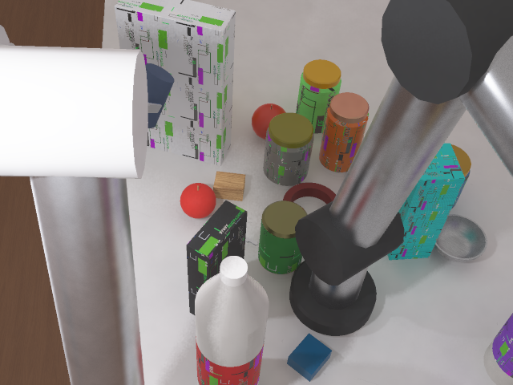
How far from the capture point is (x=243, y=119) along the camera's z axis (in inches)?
51.08

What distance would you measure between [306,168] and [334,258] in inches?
13.75

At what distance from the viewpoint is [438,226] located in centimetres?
103.5

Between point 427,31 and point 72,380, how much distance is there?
477 millimetres

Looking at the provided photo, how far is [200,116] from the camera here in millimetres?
1131

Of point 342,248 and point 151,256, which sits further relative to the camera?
point 151,256

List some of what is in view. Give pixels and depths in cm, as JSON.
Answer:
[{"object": "box", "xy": [215, 246], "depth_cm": 87.2}, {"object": "block", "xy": [229, 185], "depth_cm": 114.3}]

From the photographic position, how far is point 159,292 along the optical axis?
40.69 inches

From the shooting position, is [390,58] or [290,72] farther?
[290,72]

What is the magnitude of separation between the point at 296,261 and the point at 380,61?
603mm

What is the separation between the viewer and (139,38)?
3.411ft

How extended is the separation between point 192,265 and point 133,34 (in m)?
0.397

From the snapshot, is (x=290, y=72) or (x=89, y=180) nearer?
(x=89, y=180)

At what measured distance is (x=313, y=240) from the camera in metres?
0.881

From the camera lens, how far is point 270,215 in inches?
39.61

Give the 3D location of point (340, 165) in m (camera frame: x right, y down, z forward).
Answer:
(0.156, -0.050, 1.198)

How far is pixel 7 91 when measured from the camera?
444mm

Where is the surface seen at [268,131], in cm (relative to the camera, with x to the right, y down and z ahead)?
(2.2, -10.6, 112.8)
